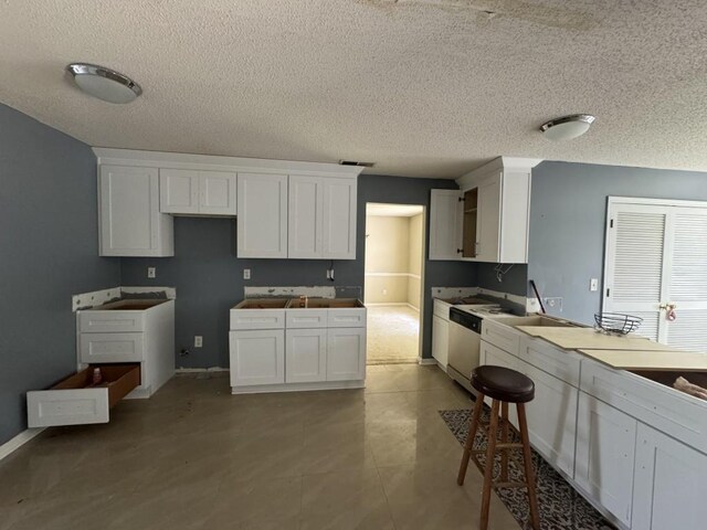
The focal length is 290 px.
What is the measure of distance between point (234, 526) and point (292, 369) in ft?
4.81

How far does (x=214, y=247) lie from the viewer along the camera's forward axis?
11.2 feet

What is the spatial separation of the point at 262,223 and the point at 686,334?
4.75 m

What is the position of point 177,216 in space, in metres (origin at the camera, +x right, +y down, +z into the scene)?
(-2.03, -0.55, 3.31)

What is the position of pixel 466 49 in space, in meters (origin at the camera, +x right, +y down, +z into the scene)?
(0.52, -1.00, 1.33)

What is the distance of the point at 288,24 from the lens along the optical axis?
121 centimetres

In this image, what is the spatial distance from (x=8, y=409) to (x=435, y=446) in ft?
10.1

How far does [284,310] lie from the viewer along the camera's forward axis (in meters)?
2.96

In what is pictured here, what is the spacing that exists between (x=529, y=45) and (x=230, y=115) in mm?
1858

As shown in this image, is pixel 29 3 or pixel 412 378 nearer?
pixel 29 3

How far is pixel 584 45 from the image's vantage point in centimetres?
128

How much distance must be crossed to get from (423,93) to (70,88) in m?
2.16

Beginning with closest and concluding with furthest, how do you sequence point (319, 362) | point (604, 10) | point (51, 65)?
point (604, 10) → point (51, 65) → point (319, 362)

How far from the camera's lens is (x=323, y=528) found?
1.54m

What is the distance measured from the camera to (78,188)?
8.73ft

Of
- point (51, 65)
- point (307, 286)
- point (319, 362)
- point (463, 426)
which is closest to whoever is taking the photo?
point (51, 65)

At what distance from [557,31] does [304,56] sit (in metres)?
1.12

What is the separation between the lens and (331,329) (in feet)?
9.96

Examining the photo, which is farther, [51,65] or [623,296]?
[623,296]

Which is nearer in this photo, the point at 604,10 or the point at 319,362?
the point at 604,10

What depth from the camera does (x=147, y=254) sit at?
3000 millimetres

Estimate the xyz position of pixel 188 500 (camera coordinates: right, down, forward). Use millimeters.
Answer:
(-978, 1396, 1700)

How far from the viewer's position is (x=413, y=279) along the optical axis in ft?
25.5
